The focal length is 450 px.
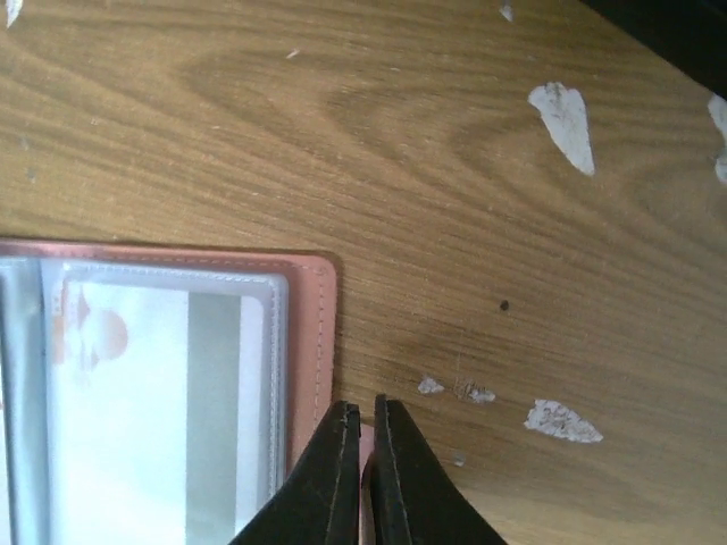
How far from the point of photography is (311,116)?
4.12 inches

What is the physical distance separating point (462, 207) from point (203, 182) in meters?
0.06

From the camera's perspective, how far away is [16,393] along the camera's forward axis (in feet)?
0.37

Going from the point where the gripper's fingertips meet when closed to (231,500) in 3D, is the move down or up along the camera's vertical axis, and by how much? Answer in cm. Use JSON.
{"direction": "down", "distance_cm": 2.3}

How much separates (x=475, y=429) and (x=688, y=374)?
0.168 feet

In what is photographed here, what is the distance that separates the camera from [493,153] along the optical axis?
102 mm

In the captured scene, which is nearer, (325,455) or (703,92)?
(325,455)

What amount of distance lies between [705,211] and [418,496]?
9.2 centimetres

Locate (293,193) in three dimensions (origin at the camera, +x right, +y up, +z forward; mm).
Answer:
(-17, 19, 107)

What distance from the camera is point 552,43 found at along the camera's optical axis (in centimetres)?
9.8

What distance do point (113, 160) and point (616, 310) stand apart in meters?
0.13

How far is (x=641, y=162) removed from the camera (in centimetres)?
9.9

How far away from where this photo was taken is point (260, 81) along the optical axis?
0.344 ft

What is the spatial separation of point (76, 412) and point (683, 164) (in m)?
0.16

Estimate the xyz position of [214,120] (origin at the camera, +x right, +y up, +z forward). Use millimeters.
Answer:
(-36, 37, 107)

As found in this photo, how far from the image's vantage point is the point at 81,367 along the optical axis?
11.1cm

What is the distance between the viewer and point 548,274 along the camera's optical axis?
10.3 cm

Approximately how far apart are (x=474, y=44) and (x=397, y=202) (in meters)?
0.04

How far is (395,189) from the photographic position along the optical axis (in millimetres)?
105

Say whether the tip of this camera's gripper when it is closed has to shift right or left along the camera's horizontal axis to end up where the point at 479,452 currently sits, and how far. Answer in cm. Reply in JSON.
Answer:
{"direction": "right", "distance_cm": 2.8}

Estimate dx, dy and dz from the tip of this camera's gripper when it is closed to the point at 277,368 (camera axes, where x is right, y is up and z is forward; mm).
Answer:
(-22, 10, 13)

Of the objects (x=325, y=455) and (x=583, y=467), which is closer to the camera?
(x=325, y=455)

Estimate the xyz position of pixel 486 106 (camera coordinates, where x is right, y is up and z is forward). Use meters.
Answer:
(0.028, 0.038, 0.101)

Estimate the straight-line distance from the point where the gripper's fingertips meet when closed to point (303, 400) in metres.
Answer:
0.02
